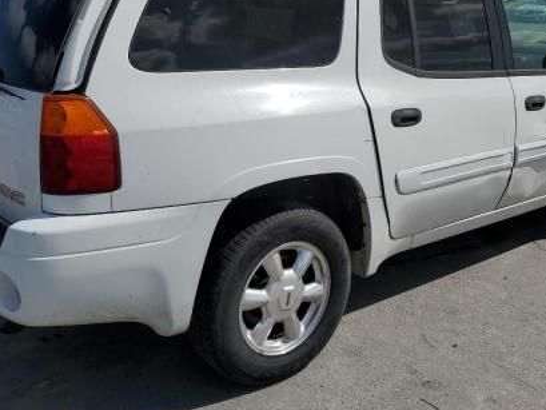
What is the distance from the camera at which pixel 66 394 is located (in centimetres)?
307

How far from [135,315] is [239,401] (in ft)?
2.09

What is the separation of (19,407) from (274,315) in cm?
108

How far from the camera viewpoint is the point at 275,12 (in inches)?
113

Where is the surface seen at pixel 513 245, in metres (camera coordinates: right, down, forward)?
(1.59, 0.27, 4.68)

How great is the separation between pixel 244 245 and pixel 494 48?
1.89 m

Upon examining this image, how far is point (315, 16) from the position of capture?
2.97 m

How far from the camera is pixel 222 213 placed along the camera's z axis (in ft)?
8.95

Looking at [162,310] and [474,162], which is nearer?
[162,310]

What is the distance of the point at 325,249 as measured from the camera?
3.05 m

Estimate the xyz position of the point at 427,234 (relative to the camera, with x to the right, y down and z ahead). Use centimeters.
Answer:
(78, 15, 359)

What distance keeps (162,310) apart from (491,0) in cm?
242

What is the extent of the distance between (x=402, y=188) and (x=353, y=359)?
0.81 meters

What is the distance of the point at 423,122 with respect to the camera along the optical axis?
3293 mm

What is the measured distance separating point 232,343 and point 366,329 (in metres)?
0.94

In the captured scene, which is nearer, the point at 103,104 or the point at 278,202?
the point at 103,104

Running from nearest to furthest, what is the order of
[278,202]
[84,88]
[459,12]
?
1. [84,88]
2. [278,202]
3. [459,12]

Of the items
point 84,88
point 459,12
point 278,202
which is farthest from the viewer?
point 459,12

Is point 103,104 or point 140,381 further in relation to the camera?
point 140,381

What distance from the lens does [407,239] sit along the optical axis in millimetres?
3492

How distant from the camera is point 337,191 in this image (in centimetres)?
324

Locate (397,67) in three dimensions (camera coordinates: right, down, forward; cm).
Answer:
(57, -63, 323)

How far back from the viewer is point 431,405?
2944 mm
